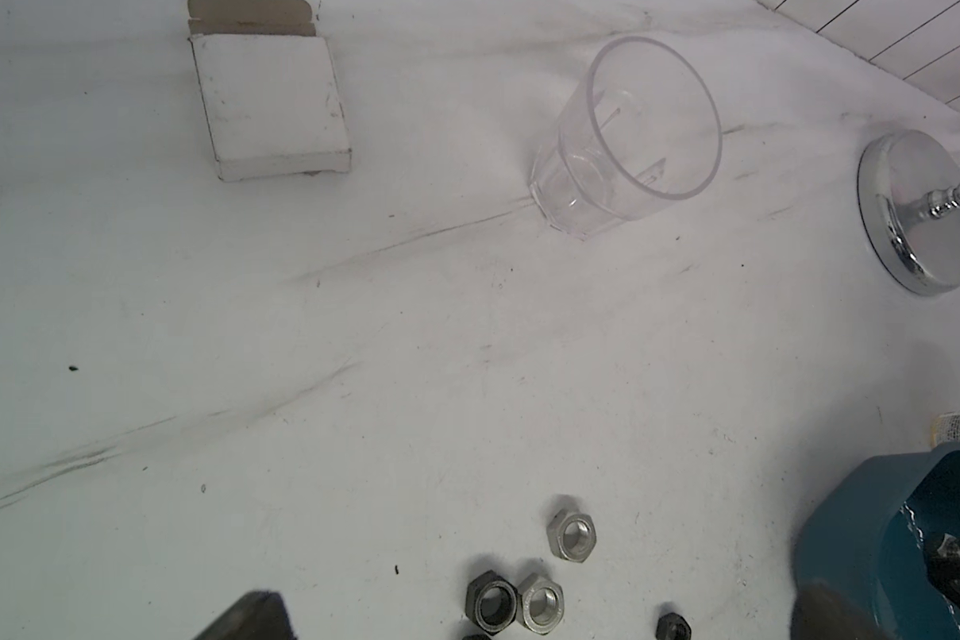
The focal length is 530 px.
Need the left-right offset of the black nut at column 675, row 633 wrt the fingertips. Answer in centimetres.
right: 9.4

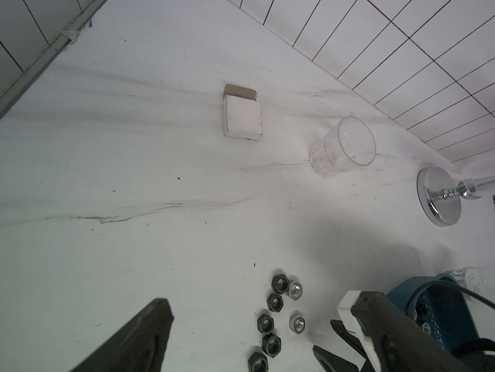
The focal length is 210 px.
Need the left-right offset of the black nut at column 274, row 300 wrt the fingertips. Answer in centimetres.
right: 2.1

